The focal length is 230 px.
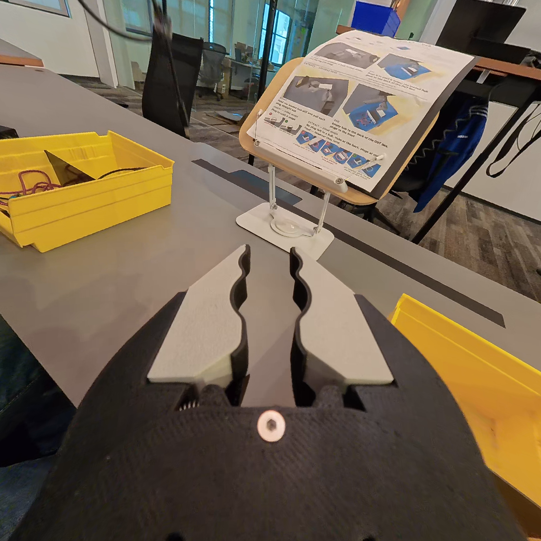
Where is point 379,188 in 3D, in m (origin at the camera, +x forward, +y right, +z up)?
(0.395, 0.191, 0.143)

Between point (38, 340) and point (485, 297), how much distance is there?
33.29 inches

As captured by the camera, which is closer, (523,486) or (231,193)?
(523,486)

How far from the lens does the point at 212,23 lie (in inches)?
189.94

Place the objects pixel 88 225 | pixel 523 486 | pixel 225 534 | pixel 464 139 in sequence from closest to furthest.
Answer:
pixel 225 534 < pixel 523 486 < pixel 88 225 < pixel 464 139

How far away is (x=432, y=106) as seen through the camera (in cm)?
39.3

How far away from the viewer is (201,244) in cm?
47.5

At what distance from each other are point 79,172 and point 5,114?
0.672m

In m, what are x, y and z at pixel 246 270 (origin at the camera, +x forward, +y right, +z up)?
(0.124, -0.013, 0.000)

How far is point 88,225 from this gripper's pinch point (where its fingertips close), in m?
0.425

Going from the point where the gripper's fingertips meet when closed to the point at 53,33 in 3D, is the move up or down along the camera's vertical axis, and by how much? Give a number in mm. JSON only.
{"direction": "up", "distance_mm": 3514}

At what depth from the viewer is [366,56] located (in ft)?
1.525

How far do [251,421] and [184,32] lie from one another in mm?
6687

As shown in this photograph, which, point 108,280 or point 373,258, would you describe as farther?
point 373,258

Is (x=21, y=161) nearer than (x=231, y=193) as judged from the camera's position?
Yes

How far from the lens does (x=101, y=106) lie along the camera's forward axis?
101.3 cm

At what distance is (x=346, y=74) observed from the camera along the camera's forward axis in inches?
17.66

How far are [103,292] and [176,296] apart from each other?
33.4cm

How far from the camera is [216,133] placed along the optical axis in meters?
3.399

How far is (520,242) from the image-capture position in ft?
9.184

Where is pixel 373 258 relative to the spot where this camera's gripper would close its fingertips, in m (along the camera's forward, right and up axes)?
(0.417, 0.257, 0.015)

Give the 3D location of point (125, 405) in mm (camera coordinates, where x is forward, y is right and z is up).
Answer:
(57, -36, -34)

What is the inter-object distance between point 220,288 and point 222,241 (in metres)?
0.412

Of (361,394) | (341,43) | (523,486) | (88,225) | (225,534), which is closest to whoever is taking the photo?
(225,534)

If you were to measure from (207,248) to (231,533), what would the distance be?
0.460 m

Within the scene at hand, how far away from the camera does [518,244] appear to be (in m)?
2.712

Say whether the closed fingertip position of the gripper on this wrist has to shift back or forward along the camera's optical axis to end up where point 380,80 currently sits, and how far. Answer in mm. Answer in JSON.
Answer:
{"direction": "forward", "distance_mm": 277}
